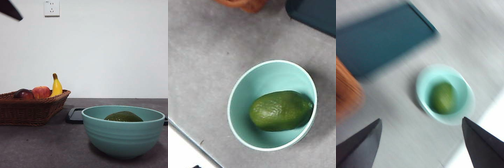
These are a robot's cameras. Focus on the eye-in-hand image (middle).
When the avocado at (279,111) and the counter at (183,52) are compared by camera distance, the farther is the counter.
The avocado at (279,111) has a width of 0.05 metres.
The physical length of the avocado at (279,111) comes to roughly 0.08 metres.
